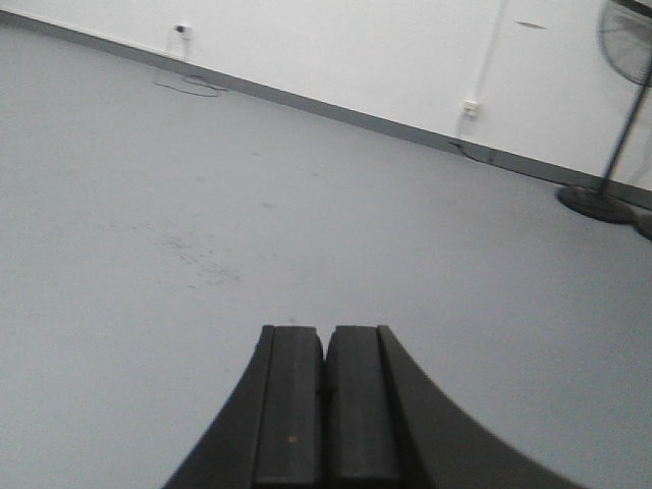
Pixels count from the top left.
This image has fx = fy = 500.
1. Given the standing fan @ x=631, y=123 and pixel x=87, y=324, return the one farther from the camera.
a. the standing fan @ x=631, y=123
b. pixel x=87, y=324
a
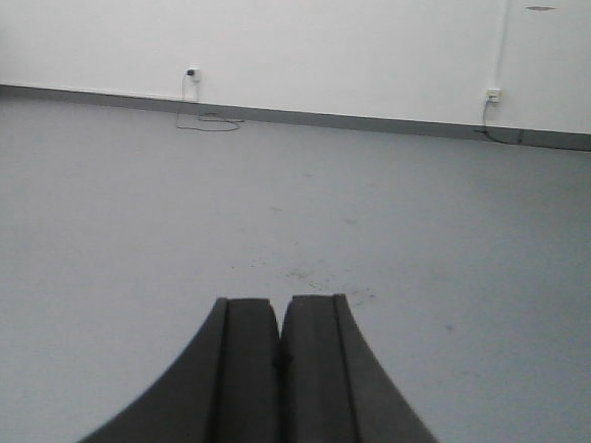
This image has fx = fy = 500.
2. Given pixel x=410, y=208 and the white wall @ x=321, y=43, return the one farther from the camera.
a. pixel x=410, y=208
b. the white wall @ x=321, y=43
b
